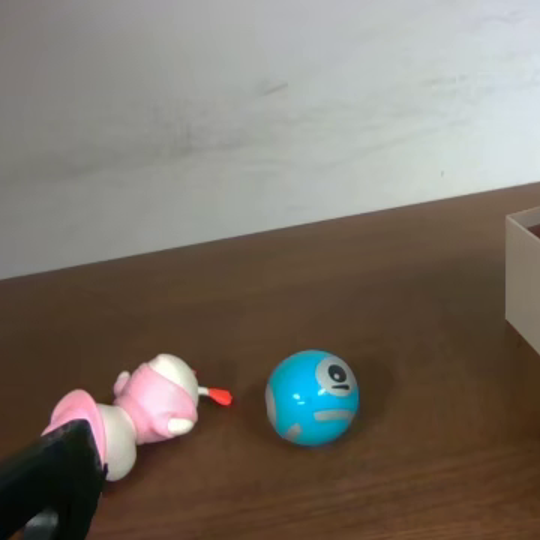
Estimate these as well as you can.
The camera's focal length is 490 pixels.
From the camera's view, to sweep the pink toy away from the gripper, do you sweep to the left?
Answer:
Yes
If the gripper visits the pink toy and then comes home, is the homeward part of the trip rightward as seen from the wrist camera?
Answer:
Yes
